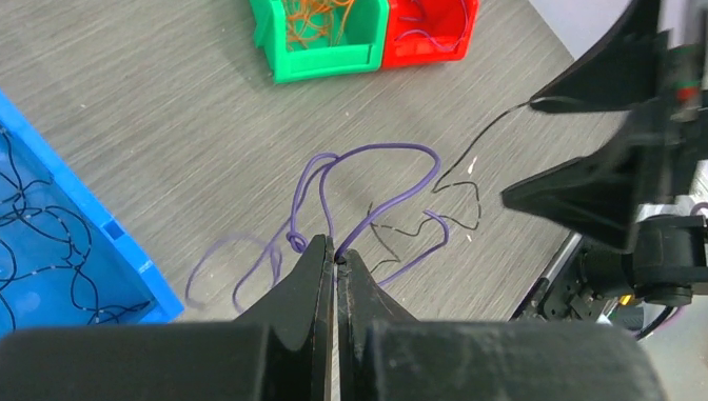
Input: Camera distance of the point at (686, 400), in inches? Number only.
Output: 23.2
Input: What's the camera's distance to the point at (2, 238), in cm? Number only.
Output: 33.9
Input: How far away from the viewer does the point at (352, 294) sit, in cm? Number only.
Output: 9.6
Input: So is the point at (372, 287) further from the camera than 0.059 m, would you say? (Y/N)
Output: Y.
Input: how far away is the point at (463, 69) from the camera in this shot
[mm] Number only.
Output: 579
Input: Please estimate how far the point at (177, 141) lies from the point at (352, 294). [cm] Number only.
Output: 36.4
